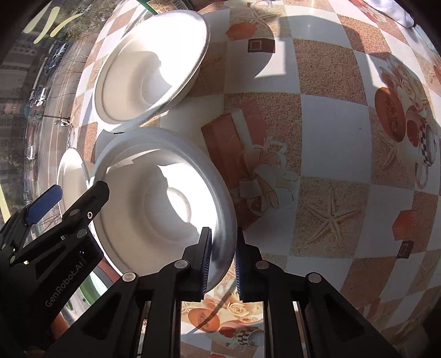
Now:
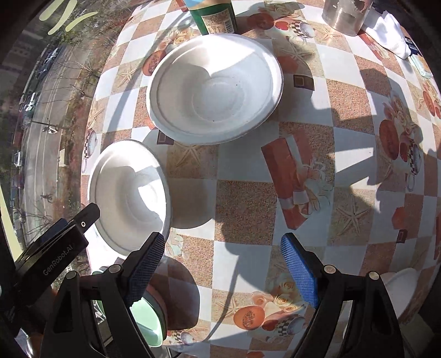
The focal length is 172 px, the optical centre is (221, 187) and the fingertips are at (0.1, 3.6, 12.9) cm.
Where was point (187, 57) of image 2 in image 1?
[133, 46]
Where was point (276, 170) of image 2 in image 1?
[217, 154]
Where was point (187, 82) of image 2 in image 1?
[137, 70]
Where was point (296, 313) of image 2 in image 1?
[256, 326]
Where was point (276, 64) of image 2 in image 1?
[204, 26]
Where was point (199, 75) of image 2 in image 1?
[150, 59]
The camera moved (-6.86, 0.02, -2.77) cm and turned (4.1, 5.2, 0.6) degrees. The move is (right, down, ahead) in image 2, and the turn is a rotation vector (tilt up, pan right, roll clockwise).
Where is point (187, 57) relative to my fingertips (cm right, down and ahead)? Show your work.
Same point in image 1: (133, 46)
Lens distortion: too large to triangulate
Depth by eye ~ 14.3 cm
Right of the camera ~ -3.7 cm
Down from the camera ~ -14.1 cm
Offset = (right, down, depth) - fingertips = (-3.7, -14.1, 14.3) - (0.1, 3.6, 12.9) = (-3.8, -17.7, 1.4) cm
Would the fingertips close on that exact spot? no
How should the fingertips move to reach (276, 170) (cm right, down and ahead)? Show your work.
Same point in image 1: (217, 154)
Lens distortion: small
Corrected for the turn = (217, 154) rotated by (-4.1, -5.2, -0.6) degrees = (201, 167)
Disparity in x = 201 - 276 = -75 px
Pixels from centre = 201 - 221 = -20 px
Depth = (focal length * move right - pixels from centre * move ahead) / disparity = (172 * (-6.86) - (-20) * (-2.77)) / (-75) = (-1179.92 - 55.4) / (-75) = -1235.32 / (-75) = 16.5 cm
Right of the camera ~ 5.5 cm
Down from the camera ~ -1.8 cm
Offset = (right, down, depth) - fingertips = (5.5, -1.8, 16.5) - (0.1, 3.6, 12.9) = (5.4, -5.4, 3.6) cm
Would the fingertips close on that exact spot? no
